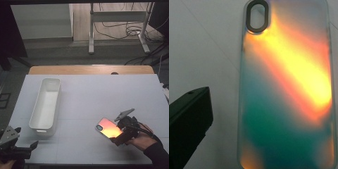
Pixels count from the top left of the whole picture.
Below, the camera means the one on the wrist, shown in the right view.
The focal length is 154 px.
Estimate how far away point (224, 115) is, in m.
0.13
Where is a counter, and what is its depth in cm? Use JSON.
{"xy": [177, 45], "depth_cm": 14.4}
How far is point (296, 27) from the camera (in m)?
0.14
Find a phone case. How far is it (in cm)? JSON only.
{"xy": [287, 87], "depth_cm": 12.9}
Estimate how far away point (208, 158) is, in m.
0.12
